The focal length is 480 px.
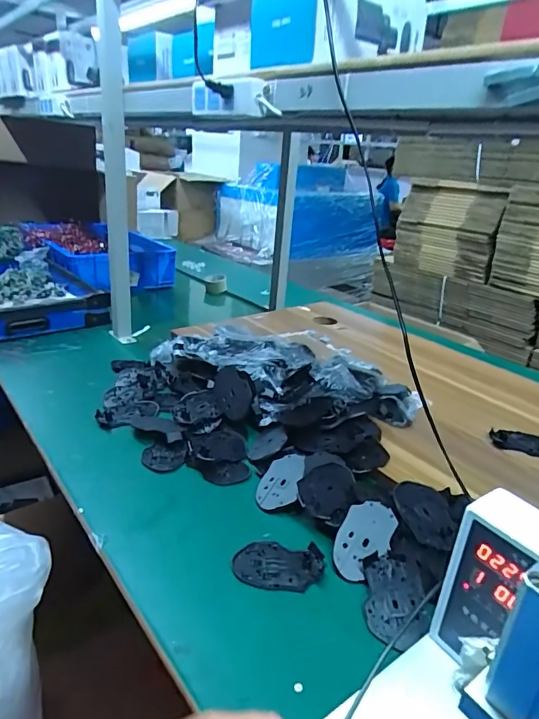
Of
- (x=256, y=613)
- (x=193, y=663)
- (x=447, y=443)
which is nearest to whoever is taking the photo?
(x=193, y=663)

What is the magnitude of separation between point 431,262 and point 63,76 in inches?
59.33

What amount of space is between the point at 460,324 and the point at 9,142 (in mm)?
2042

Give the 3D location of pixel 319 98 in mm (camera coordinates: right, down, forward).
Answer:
(69, -359, 663)

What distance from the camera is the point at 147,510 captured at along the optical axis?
713mm

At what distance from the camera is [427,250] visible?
210.2cm

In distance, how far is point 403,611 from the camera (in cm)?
56.6

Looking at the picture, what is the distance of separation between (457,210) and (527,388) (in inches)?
38.95

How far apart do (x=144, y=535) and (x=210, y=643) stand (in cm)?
19.4

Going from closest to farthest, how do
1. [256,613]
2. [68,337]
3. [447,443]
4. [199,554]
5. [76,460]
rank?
[256,613] < [199,554] < [76,460] < [447,443] < [68,337]

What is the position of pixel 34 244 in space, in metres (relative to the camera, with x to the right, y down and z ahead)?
(-0.873, -0.428, 1.788)

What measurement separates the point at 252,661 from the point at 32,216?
222.5cm

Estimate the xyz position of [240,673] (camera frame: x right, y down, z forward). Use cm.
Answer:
(-3.0, 32.7, 50.3)

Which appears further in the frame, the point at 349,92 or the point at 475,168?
the point at 475,168

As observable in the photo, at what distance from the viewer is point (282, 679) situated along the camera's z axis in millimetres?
500

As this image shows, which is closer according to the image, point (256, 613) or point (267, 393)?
point (256, 613)

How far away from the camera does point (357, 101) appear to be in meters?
0.609

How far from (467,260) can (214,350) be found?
4.384 feet

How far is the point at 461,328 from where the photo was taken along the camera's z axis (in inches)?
79.61

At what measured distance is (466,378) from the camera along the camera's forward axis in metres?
1.313

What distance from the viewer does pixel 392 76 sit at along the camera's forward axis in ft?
1.778

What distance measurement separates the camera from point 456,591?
476 mm

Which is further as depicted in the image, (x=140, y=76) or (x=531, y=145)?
(x=531, y=145)
